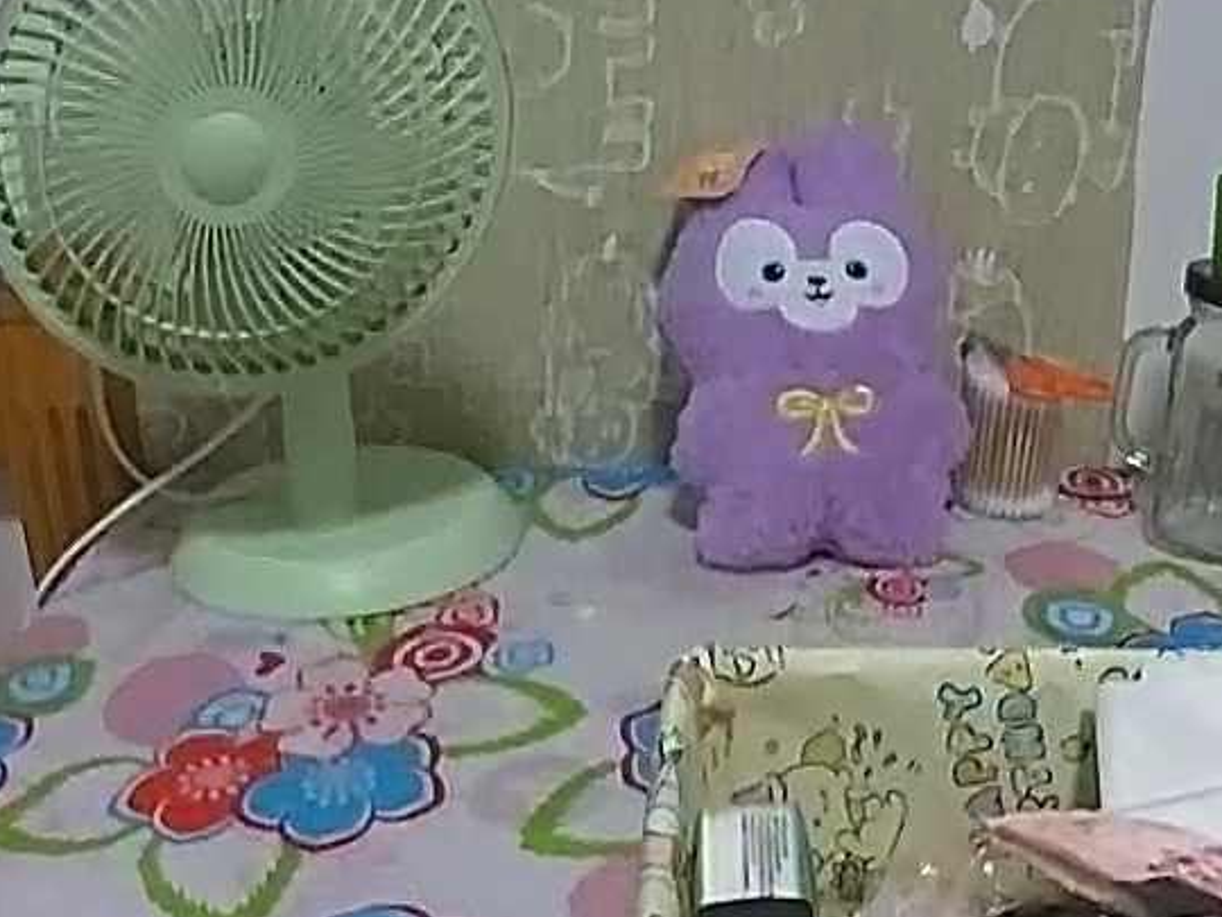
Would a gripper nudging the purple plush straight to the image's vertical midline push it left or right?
Left
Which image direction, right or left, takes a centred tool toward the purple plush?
Right
